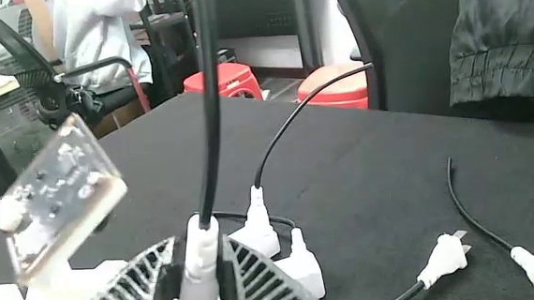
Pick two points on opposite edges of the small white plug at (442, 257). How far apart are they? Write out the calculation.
True size ≈ 2.0 cm
Edges: (436, 245), (451, 273)
Size in the image = sqrt((451 - 436)^2 + (273 - 245)^2) = 32 px
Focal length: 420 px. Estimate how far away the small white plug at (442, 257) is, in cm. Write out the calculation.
Distance = focal length * true size / size in the image = 420 * 2.0 / 32 = 26.2 cm
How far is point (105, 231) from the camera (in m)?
0.455
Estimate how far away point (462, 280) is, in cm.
28.2
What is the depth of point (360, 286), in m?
0.299
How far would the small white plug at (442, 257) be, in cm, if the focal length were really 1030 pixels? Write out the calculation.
Distance = focal length * true size / size in the image = 1030 * 2.0 / 32 = 64.4 cm
